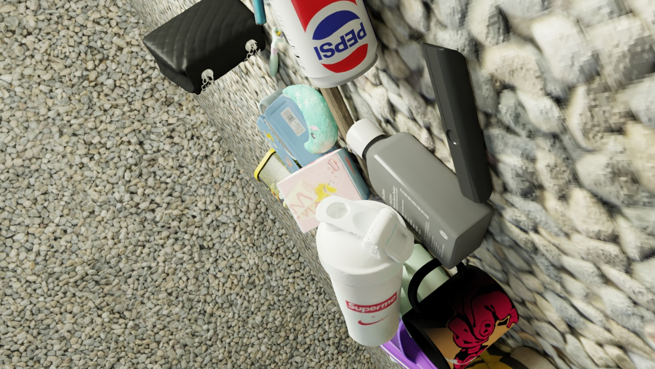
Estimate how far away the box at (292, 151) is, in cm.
73.1
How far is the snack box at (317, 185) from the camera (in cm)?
65.2
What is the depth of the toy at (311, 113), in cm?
64.9
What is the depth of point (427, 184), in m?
0.457
